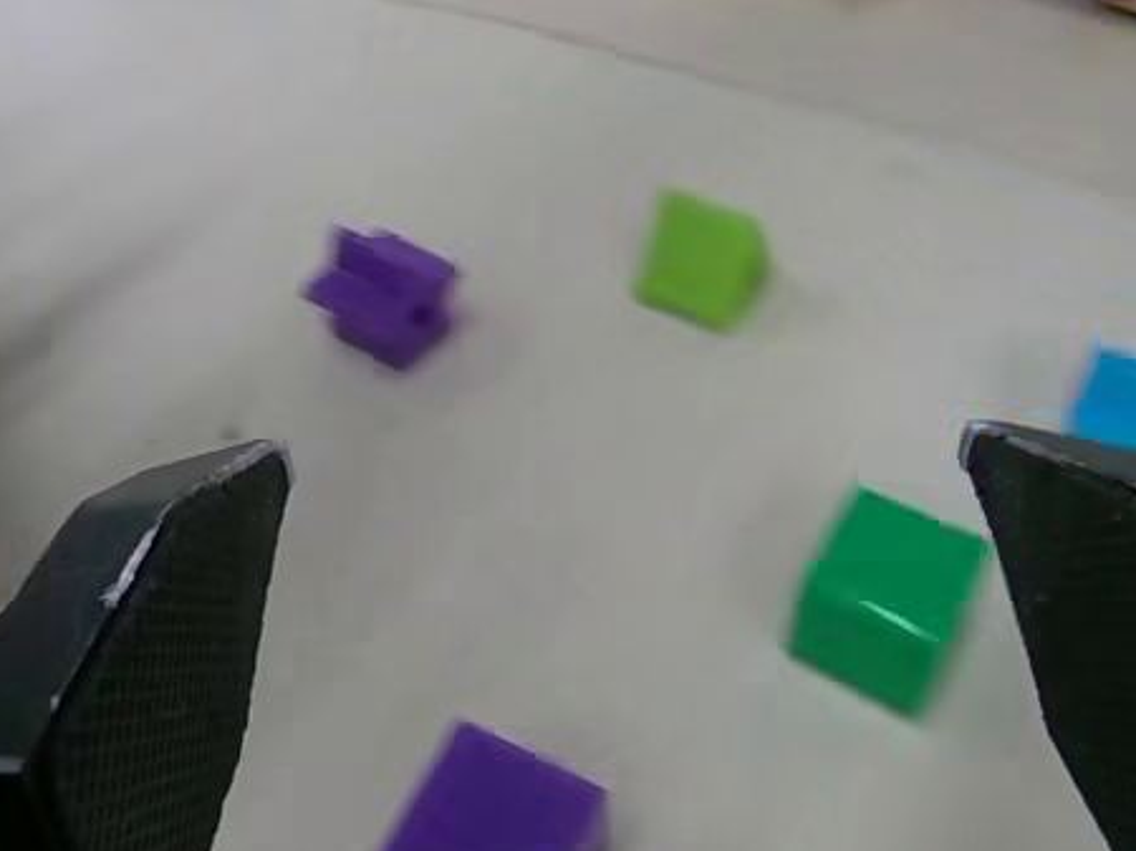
Operator: Looking at the picture, what's the actual width of the purple block at (387, 286)? In cm, please.
Robot: Best guess: 3.7 centimetres.
Operator: What is the depth value of the purple block at (387, 286)? In cm, please.
Robot: The camera is 26.5 centimetres from the purple block at (387, 286).
